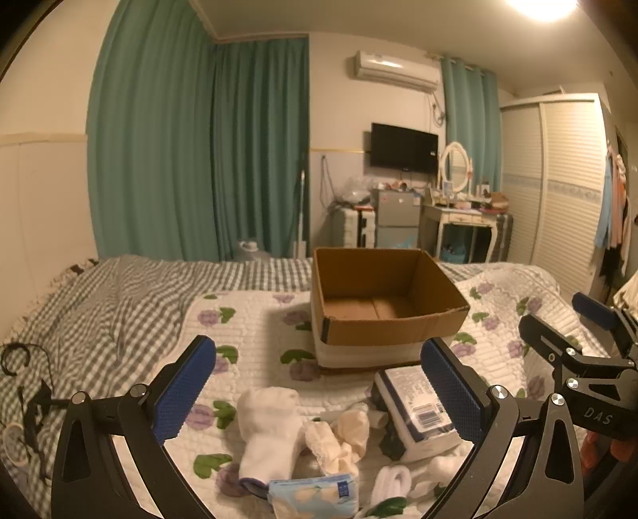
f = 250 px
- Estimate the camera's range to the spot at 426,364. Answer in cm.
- The camera is 9.9 centimeters from the spot at 426,364.
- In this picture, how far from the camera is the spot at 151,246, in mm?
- Its depth is about 1108 millimeters.
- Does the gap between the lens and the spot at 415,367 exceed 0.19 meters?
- yes
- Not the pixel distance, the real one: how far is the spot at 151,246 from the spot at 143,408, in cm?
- About 135.5 centimeters.
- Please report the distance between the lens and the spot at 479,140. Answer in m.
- 1.985 meters or so.
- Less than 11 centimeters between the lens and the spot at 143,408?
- yes
